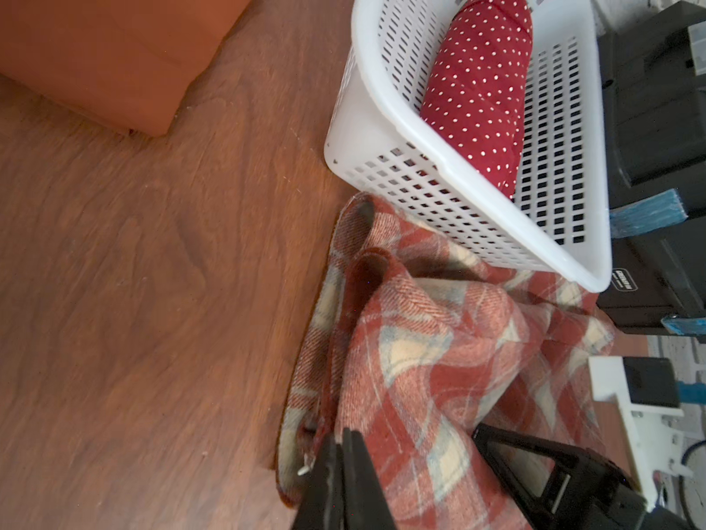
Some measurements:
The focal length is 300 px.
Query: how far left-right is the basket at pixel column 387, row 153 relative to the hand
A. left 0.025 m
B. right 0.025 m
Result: B. right 0.025 m
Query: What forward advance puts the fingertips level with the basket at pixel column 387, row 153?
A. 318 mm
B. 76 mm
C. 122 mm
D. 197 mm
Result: C. 122 mm
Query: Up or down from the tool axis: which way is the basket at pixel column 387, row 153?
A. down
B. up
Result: B. up
